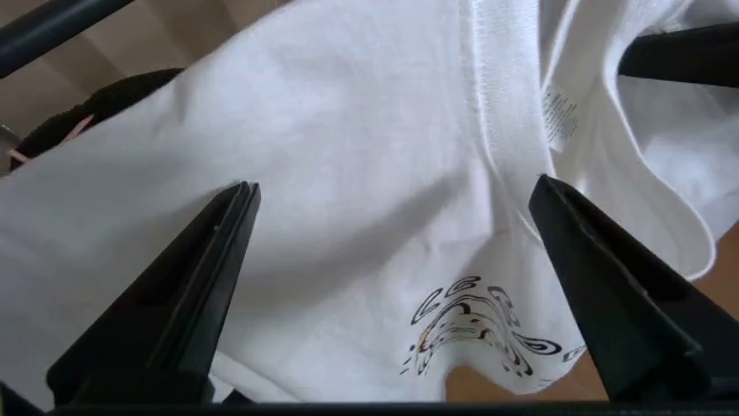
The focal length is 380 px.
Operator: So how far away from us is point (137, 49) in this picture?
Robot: About 0.621 metres
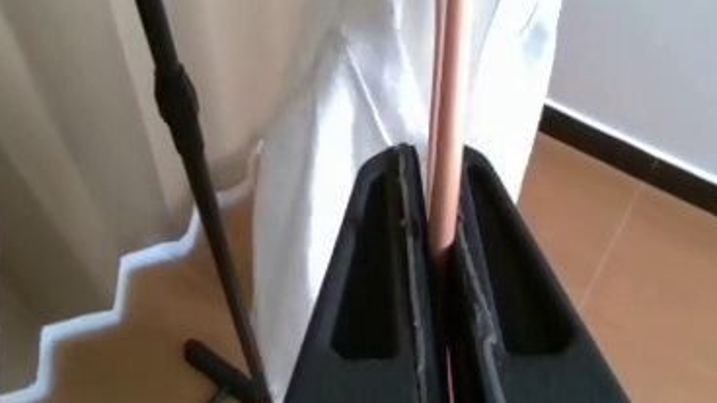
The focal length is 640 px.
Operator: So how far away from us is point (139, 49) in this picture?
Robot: About 1.004 metres
